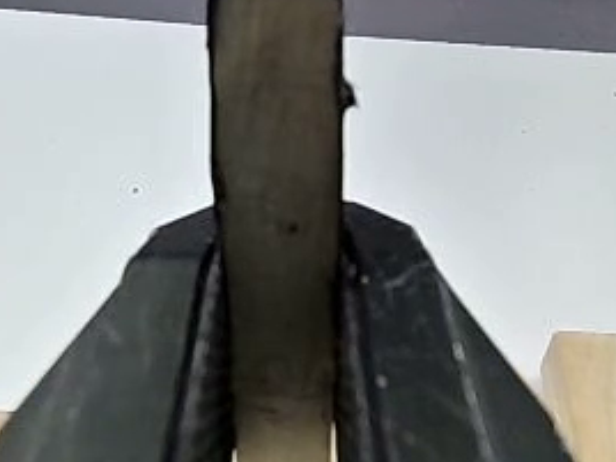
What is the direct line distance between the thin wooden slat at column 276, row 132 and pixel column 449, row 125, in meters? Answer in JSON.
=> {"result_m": 0.289}
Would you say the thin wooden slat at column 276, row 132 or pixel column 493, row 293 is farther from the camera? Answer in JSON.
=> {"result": "pixel column 493, row 293"}
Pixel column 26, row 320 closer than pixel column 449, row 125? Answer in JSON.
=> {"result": true}
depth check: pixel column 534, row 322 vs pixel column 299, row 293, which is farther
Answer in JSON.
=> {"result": "pixel column 534, row 322"}
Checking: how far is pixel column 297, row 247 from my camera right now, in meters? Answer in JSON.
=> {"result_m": 0.070}
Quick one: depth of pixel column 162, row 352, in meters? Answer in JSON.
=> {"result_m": 0.065}
